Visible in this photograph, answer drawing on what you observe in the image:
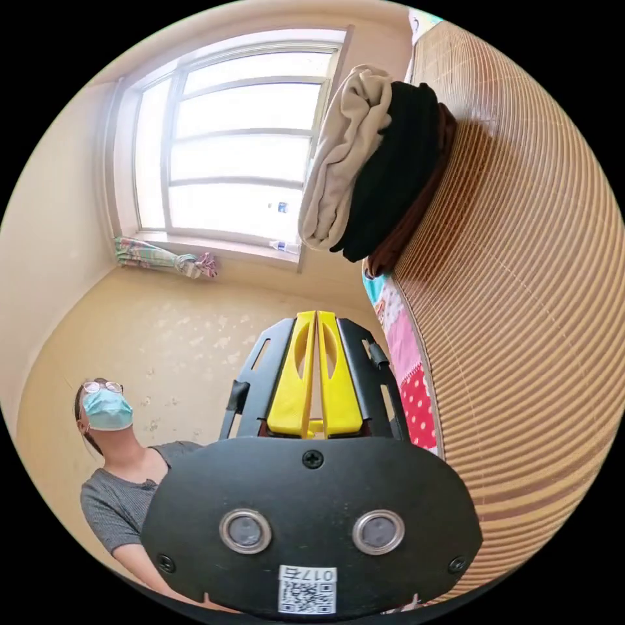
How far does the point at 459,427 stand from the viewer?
10.5 cm

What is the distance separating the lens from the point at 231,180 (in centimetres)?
125.8

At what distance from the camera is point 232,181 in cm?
126.3

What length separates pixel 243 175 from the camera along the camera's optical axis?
1.237 meters

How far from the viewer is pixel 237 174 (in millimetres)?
1229

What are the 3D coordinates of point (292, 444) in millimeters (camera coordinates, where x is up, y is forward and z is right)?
(-39, 48, -6)

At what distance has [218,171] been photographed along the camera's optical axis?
1.199 m

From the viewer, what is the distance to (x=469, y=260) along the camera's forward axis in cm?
13.1

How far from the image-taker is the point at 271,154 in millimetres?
1122

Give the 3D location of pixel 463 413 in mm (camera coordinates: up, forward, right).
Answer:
(-80, 107, 127)

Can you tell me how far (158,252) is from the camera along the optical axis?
1340 mm
